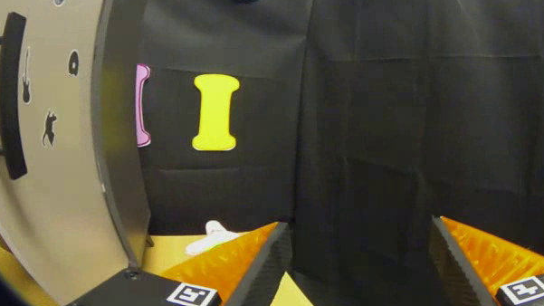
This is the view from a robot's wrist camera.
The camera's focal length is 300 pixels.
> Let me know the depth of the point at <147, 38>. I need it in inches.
Depth: 34.4 inches.
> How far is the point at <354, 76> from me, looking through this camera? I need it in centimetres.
Depth: 93.1 centimetres.
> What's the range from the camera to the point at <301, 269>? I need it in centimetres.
The depth is 141.3 centimetres.
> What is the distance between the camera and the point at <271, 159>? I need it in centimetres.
Depth: 121.9 centimetres.
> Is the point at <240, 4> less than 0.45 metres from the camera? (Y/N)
N.
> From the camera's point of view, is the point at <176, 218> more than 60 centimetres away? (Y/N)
Y.
